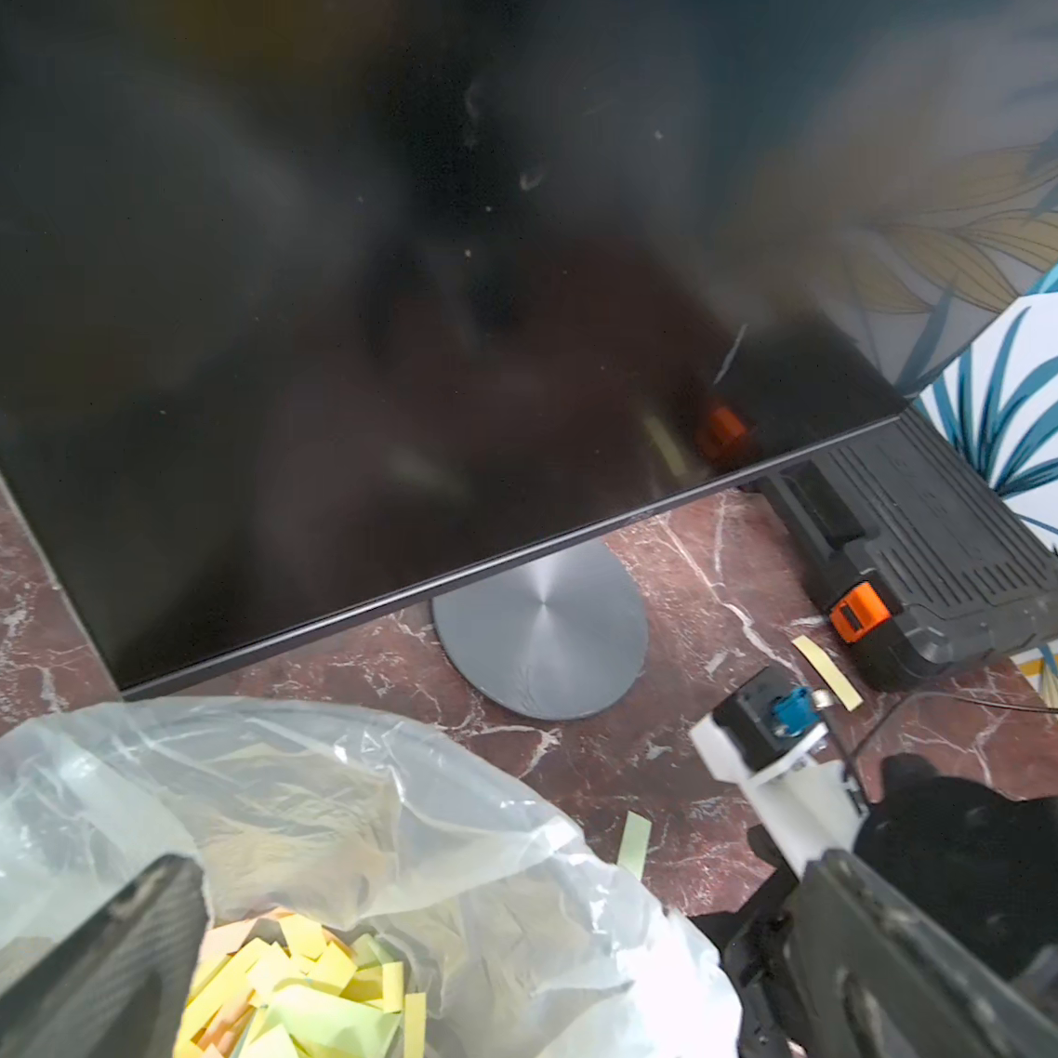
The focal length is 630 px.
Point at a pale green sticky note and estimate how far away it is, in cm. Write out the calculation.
Location: (324, 1019)
Opposite edges: (270, 1002), (391, 1040)
Apparent span = √((391 - 270)² + (1040 - 1002)²) = 127 px
True span ≈ 6.3 cm
Depth = focal length · true span / apparent span = 630 · 6.3 / 127 = 31.3 cm
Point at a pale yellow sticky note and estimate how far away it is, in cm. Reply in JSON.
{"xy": [808, 647], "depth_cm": 61.8}
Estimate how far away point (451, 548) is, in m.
0.320
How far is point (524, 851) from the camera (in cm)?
18.9
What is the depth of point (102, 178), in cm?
12.1
